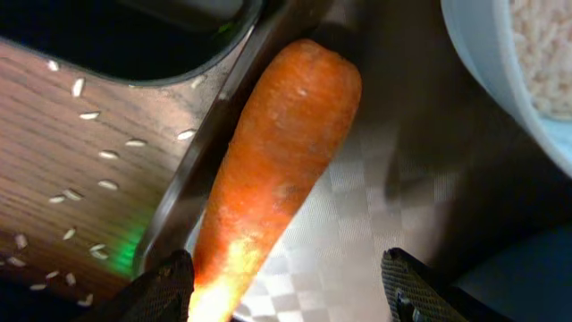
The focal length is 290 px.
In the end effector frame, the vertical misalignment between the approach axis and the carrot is 0.039 metres up.
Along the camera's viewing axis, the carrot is 0.076 metres out.
